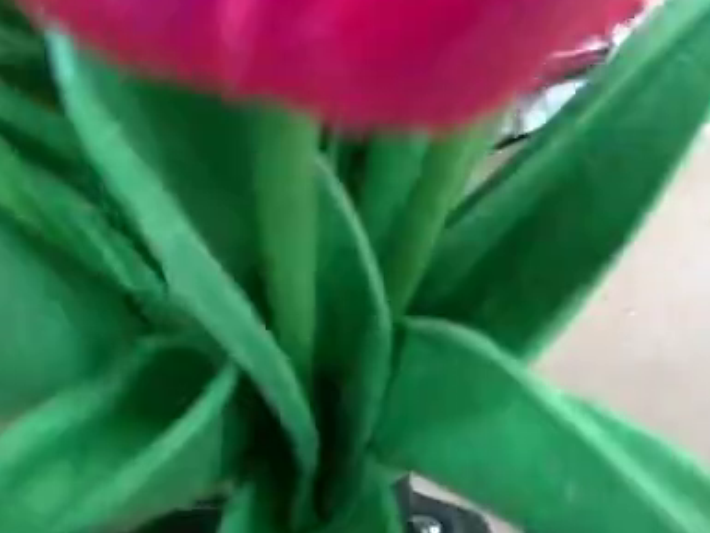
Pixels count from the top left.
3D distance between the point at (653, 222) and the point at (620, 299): 10.6 cm.
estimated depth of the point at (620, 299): 76.5 cm.
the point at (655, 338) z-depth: 75.2 cm.
